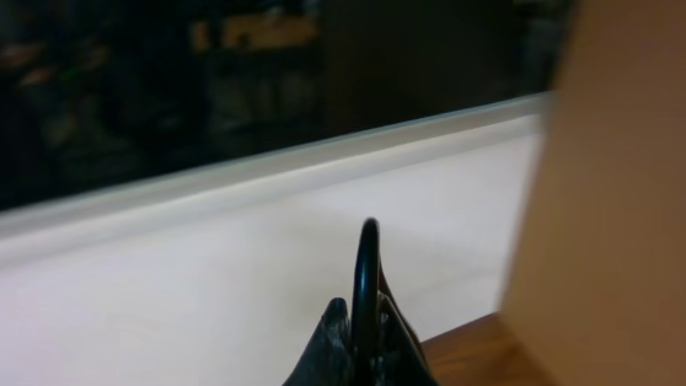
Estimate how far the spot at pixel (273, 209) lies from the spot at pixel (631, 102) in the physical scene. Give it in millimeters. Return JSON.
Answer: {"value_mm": 384}
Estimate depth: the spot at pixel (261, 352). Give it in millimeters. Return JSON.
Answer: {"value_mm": 522}
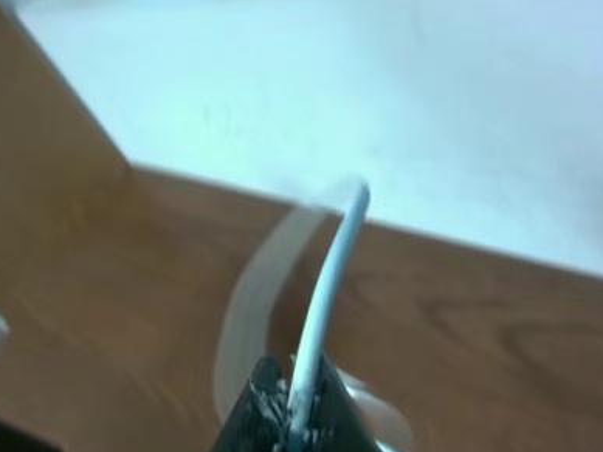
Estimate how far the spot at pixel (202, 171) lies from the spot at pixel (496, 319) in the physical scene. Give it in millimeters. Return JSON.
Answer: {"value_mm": 554}
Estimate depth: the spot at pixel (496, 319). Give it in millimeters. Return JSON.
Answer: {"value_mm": 579}
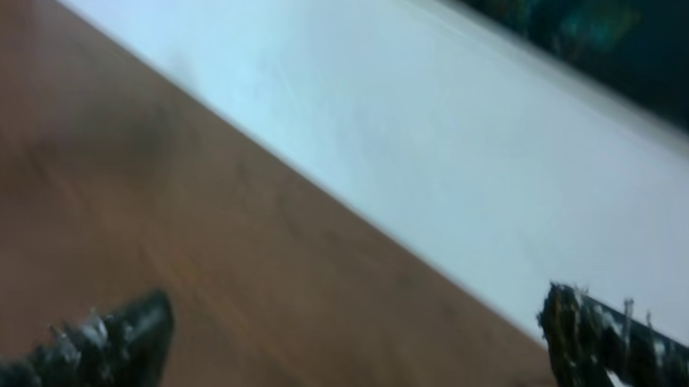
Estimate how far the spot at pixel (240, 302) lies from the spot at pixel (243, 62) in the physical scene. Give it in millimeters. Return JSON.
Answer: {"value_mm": 460}
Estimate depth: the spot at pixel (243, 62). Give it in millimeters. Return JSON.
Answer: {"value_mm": 698}
